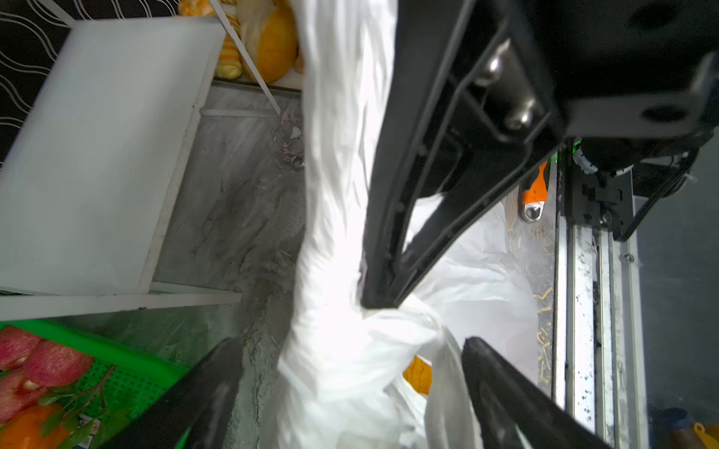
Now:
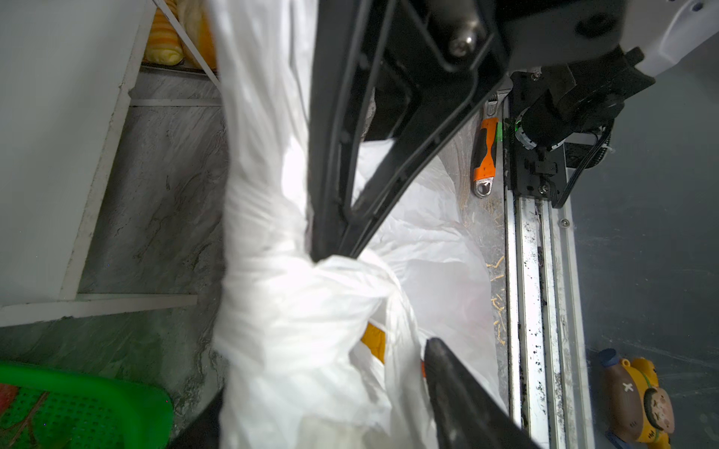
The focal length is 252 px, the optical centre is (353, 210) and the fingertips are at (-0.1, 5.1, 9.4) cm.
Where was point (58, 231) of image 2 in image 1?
[139, 232]
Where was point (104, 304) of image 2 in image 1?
[170, 298]
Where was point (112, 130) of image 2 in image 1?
[185, 144]
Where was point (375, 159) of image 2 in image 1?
[424, 215]
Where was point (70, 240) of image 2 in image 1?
[147, 241]
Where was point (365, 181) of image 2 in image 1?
[414, 234]
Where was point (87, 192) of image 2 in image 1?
[162, 199]
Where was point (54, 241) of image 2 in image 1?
[135, 241]
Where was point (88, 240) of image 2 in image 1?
[161, 241]
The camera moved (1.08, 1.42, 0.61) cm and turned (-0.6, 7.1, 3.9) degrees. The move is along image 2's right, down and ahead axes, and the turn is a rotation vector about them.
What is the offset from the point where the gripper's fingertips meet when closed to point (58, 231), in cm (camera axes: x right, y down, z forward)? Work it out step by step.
Same point in image 1: (139, 232)
Lens distortion: small
Corrected for the turn = (139, 232) rotated by (0.6, -7.1, -3.9) degrees = (81, 249)
Disparity in x = 81 − 58 = 23 px
Pixels from centre = 81 − 353 = -272 px
Depth = (focal length × move right − pixels from centre × move ahead) / disparity = (252 × 1.08 − (-272) × 0.61) / 23 = (272.16 − (-165.92)) / 23 = 438.08 / 23 = 19.0 cm
Right of the camera = (x − centre x) × depth / focal length = (58 − 353) × 19.0 / 252 = -22.2 cm
Down from the camera = (y − centre y) × depth / focal length = (231 − 210) × 19.0 / 252 = 1.6 cm
Offset = (right, down, depth) − fingertips = (-22.2, 1.6, 19.0) − (-0.1, 5.1, 9.4) = (-22.1, -3.5, 9.6) cm
Between the fingers? no
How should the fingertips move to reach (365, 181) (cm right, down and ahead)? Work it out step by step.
Same point in image 1: (414, 234)
Lens distortion: small
Corrected for the turn = (414, 234) rotated by (0.6, -7.1, -3.9) degrees = (383, 228)
Disparity in y = 228 − 181 = 47 px
Pixels from centre = 228 − 210 = 18 px
Depth = (focal length × move down − pixels from centre × move ahead) / disparity = (252 × 1.42 − 18 × 0.61) / 47 = (357.84 − 10.98) / 47 = 346.86 / 47 = 7.4 cm
Right of the camera = (x − centre x) × depth / focal length = (365 − 353) × 7.4 / 252 = 0.4 cm
Down from the camera = (y − centre y) × depth / focal length = (181 − 210) × 7.4 / 252 = -0.9 cm
Offset = (right, down, depth) − fingertips = (0.4, -0.9, 7.4) − (-0.1, 5.1, 9.4) = (0.5, -6.0, -2.0) cm
Between the fingers? no
